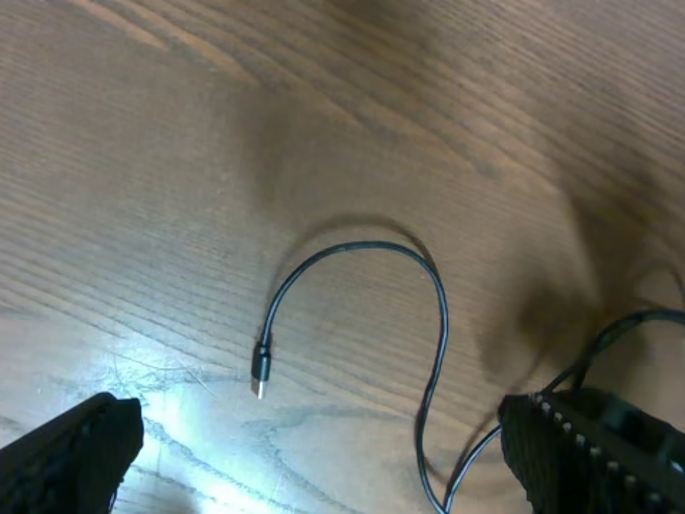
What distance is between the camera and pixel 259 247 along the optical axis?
304 mm

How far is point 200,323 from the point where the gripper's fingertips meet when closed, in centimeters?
22.1

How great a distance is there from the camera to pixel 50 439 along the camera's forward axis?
0.069 metres

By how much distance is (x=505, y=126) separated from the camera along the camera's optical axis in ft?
1.113

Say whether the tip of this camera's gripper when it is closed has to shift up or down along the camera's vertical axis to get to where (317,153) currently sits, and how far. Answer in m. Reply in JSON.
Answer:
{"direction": "up", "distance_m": 0.103}

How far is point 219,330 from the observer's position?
0.300m

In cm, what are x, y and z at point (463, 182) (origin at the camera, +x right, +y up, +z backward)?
(8.5, 5.3, -33.3)

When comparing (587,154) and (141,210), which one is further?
(587,154)

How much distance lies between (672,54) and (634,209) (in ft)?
0.410

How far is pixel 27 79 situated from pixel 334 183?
198 millimetres

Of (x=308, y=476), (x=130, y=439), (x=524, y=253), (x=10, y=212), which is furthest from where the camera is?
(x=524, y=253)

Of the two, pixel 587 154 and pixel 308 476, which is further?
pixel 587 154

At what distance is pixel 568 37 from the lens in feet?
1.142

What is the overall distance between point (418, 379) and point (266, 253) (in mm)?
140

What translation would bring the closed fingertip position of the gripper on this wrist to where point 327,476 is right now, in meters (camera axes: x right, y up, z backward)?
(-0.006, -0.118, -0.224)

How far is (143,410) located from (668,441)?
289 mm

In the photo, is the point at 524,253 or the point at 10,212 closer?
the point at 10,212

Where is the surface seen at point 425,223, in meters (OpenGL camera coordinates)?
(0.058, 0.024, -0.328)

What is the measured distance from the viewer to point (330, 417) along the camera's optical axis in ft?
1.043

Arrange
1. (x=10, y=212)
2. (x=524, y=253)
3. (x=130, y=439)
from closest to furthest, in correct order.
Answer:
(x=130, y=439), (x=10, y=212), (x=524, y=253)

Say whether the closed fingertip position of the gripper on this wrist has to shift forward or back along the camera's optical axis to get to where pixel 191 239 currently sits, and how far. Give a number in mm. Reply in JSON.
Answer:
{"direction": "forward", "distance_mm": 200}

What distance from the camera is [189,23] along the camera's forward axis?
29.0 centimetres

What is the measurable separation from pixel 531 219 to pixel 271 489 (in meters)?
0.265

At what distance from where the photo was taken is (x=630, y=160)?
36.2 centimetres

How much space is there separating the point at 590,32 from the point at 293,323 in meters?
0.308

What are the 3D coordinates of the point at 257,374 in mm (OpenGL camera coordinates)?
(-57, -78, -306)

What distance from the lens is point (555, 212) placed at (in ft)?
1.148
